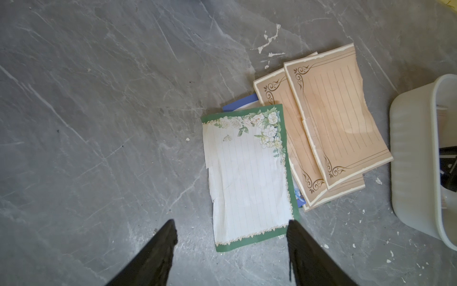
Q: Moving forward 6.5cm along where it's aimed, does the hand stay short of the tan stationery paper at [350, 149]? True or false?
A: true
Q: side-to-side offset of the green-bordered sheet at [245, 138] from fingertips
[cm] No need to be exact.
A: right 2cm
Q: If the gripper were to line up with the tan stationery paper at [350, 149], would it shift left or right?
A: right
Q: I need the approach-axis distance from the fingertips to the green-bordered sheet at [245, 138]. [cm] No need to be exact.
A: approx. 14cm
